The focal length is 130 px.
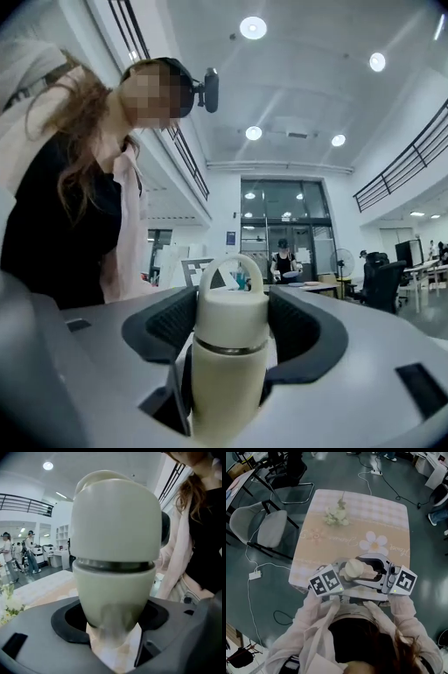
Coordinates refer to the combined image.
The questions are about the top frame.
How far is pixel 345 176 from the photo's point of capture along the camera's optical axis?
4358 millimetres

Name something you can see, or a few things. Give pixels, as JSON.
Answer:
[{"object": "lid", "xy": [231, 307]}, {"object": "loop handle", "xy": [231, 267]}]

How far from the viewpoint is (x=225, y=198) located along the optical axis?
501.6 cm

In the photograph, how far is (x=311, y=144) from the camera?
3.929 meters

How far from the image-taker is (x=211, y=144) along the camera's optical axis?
15.362 feet

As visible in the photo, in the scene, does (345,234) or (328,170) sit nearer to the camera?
(345,234)

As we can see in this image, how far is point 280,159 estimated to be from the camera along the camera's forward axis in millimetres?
4780

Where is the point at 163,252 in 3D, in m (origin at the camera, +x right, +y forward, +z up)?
(-2.212, 4.563, -1.030)

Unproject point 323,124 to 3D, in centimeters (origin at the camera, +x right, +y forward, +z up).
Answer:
(330.3, 311.6, 341.1)

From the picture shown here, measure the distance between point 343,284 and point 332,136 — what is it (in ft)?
16.530

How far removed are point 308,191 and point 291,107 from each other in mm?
3256

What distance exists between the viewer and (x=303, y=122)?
10.858ft

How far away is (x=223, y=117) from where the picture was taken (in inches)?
143.22

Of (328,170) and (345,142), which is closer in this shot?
(345,142)

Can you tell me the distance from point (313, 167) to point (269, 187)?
213.0 cm

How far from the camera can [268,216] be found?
4.705 metres

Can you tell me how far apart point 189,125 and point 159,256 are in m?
4.729
